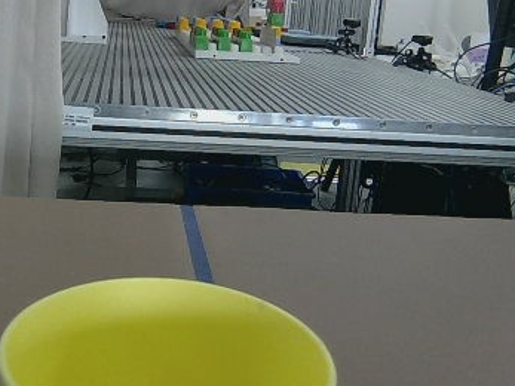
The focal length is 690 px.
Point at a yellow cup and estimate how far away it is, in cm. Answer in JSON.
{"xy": [141, 376], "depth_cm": 20.0}
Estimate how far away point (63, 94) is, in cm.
122.9
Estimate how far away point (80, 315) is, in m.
0.19
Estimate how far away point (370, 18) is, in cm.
231.9
